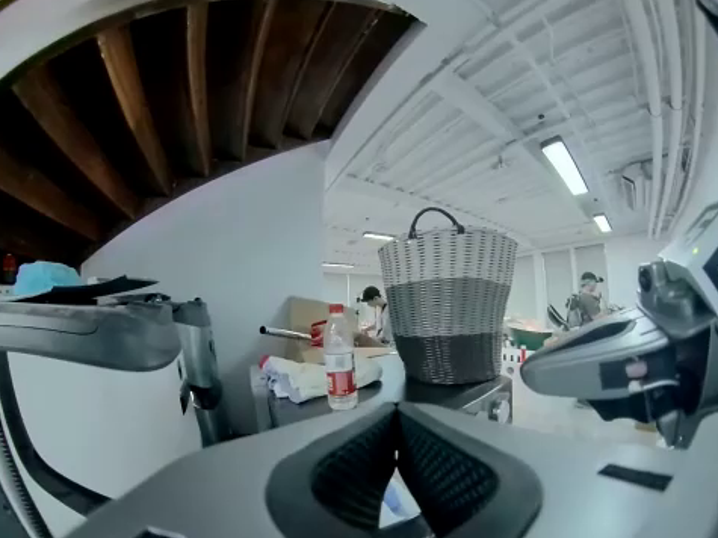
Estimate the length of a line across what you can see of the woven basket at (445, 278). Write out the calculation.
Physical size ≈ 34.7 cm
Opposite edges: (386, 289), (505, 306)
Size in pixels = √((505 − 386)² + (306 − 289)²) = 120 px
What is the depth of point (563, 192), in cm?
229.9
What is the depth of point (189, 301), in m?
0.923
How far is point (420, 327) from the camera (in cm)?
60.9
